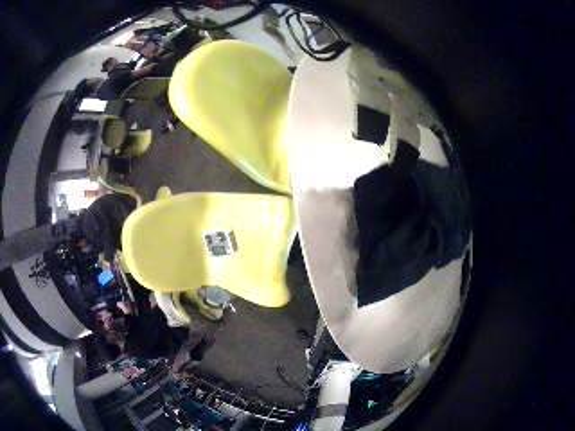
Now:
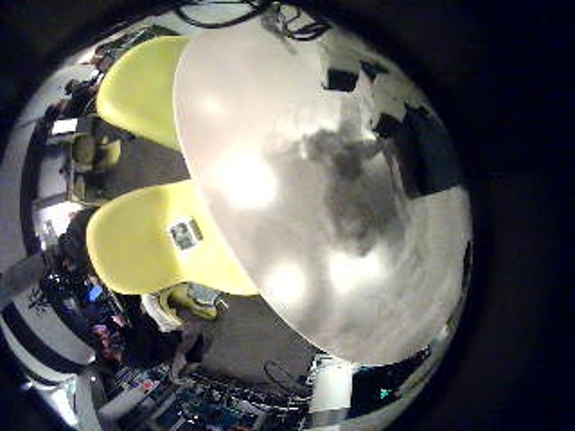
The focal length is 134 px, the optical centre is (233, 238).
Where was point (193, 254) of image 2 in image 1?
[224, 262]
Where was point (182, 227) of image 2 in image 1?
[220, 235]
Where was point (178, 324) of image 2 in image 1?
[186, 321]
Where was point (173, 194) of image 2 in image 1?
[216, 203]
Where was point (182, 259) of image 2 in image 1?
[212, 265]
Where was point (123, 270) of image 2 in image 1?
[155, 268]
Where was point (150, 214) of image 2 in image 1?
[190, 218]
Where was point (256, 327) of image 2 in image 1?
[258, 335]
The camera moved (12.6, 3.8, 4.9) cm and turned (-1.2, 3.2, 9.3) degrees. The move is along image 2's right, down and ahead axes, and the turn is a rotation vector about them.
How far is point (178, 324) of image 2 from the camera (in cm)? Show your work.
Same point in image 1: (186, 321)
Lens distortion: too large to triangulate
Depth by eye ~ 95.9 cm
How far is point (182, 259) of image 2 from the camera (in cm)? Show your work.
Same point in image 1: (212, 265)
Lens distortion: small
With the camera's turn undone = (212, 265) rotated by (1.2, -3.2, -9.3) degrees = (209, 266)
Parallax in x = 209 - 182 = 27 px
Pixels from centre = 209 - 233 = -24 px
Depth = (focal length * move right - pixels from centre * move ahead) / parallax = (134 * 12.6 - (-24) * 4.9) / 27 = (1688.4 - (-117.6)) / 27 = 1806 / 27 = 66.9 cm
